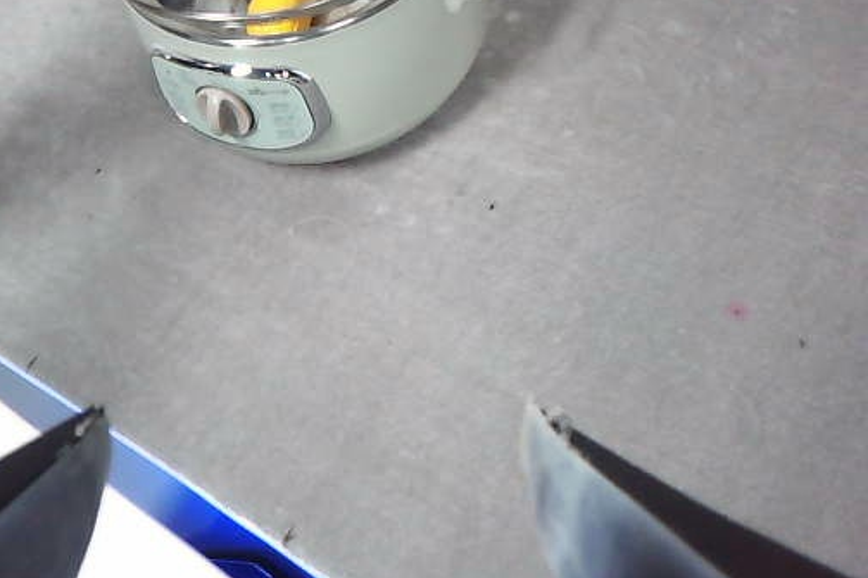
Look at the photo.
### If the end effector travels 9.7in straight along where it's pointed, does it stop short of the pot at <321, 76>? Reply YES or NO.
YES

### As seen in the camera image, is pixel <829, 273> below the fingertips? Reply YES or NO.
NO

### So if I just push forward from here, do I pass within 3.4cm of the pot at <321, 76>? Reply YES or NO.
YES

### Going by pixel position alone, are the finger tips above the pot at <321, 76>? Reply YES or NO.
NO

